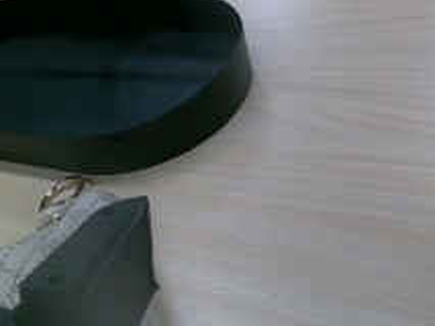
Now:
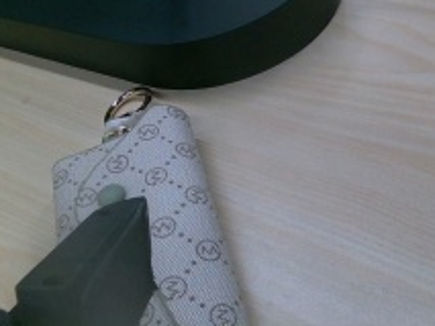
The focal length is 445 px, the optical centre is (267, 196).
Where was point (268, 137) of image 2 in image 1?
[193, 210]
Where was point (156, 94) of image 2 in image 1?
[88, 181]
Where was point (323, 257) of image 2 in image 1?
[248, 313]
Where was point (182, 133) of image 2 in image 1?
hidden
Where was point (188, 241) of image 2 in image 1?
hidden
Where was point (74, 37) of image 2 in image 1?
[7, 136]
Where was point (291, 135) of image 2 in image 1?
[213, 206]
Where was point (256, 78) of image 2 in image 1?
[180, 158]
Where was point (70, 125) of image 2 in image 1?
[6, 217]
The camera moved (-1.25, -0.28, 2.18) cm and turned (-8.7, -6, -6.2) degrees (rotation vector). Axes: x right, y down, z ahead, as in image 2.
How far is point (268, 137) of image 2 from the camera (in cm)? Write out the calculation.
Match in image 1: (193, 210)
Lens distortion: small
Without the rotation = (193, 210) rotated by (8.7, 6, 6.2) degrees = (242, 137)
Shift in x = 242 - 268 = -26 px
Pixels from centre = 242 - 267 = -25 px
Depth = (focal length * move right - pixels from centre * move ahead) / shift = (445 * (-1.25) - (-25) * 2.18) / (-26) = (-556.25 - (-54.5)) / (-26) = -501.75 / (-26) = 19.3 cm
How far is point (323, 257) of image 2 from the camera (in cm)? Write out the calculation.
Match in image 1: (248, 313)
Lens distortion: small
Without the rotation = (248, 313) rotated by (8.7, 6, 6.2) degrees = (286, 243)
Shift in x = 286 - 323 = -37 px
Pixels from centre = 286 - 267 = 19 px
Depth = (focal length * move right - pixels from centre * move ahead) / shift = (445 * (-1.25) - 19 * 2.18) / (-37) = (-556.25 - 41.42) / (-37) = -597.67 / (-37) = 16.2 cm
